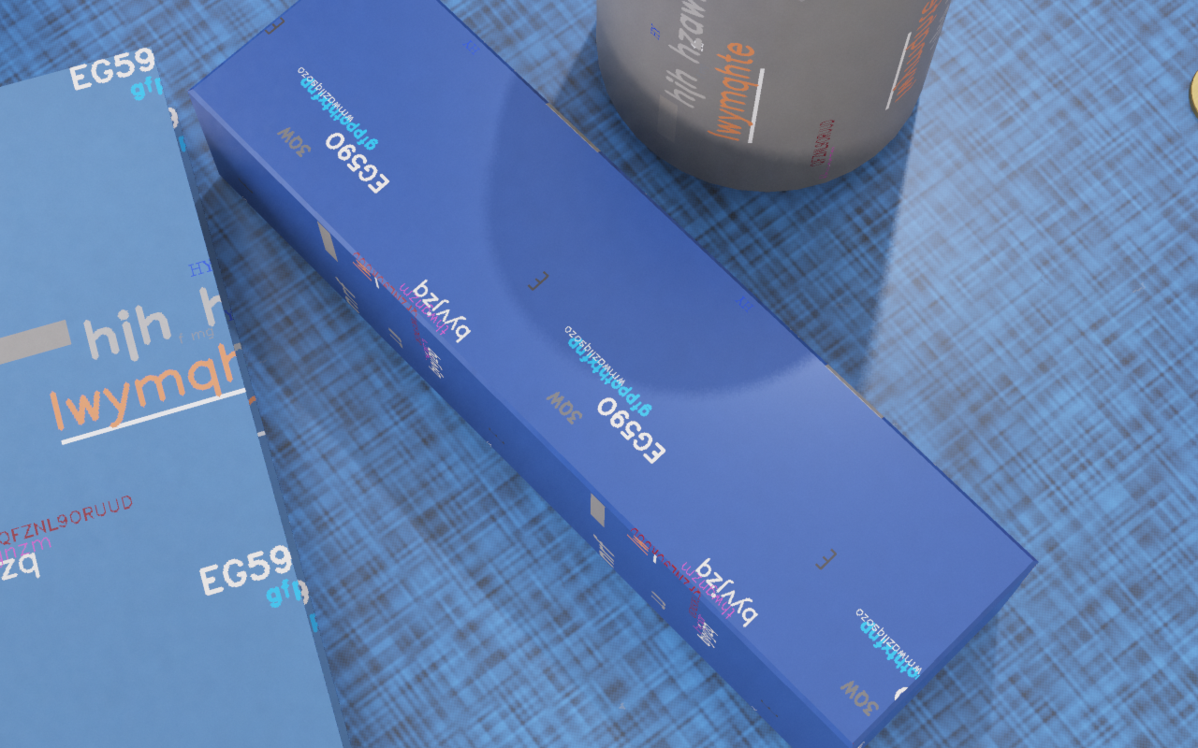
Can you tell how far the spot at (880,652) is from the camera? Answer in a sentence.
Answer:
In this image, the depth of the spot at (880,652) is roughly 366 mm.
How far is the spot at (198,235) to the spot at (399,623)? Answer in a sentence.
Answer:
The actual distance between the spot at (198,235) and the spot at (399,623) is close to 83 mm.
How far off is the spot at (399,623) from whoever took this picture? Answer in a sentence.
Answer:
The camera is separated from the spot at (399,623) by 407 mm.
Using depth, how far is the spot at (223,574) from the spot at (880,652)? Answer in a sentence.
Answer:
distance from the spot at (223,574) to the spot at (880,652) is roughly 117 mm
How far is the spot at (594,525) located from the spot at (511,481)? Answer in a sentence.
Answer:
Measured in 3D, the distance from the spot at (594,525) to the spot at (511,481) is 28 mm.
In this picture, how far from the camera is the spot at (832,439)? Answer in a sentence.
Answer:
From the look of it, the spot at (832,439) is 379 mm from the camera.
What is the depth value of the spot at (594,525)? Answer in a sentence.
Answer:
The camera sees the spot at (594,525) at a depth of 395 mm.
